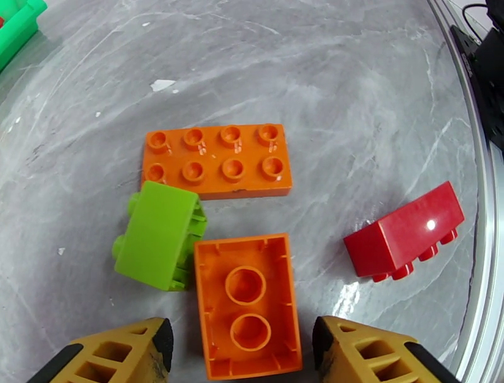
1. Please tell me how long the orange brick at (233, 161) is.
2.5 inches
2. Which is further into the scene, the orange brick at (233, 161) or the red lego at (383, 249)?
The orange brick
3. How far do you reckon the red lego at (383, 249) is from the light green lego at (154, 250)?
3.0 inches
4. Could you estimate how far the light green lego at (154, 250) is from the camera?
3.0 inches
